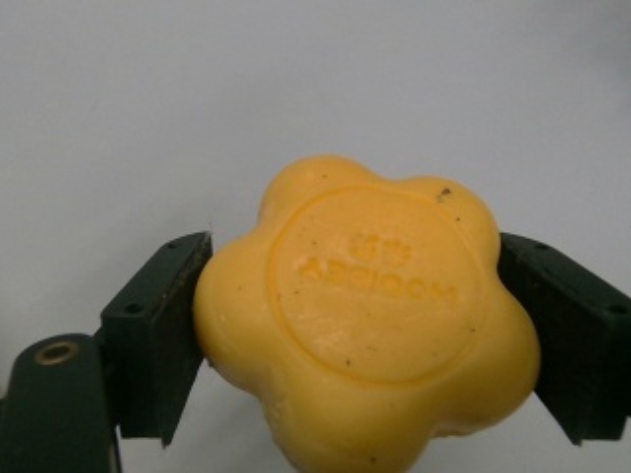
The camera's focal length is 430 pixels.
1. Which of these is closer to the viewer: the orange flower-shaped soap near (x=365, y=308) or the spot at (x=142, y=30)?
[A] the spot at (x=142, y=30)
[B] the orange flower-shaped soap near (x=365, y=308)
B
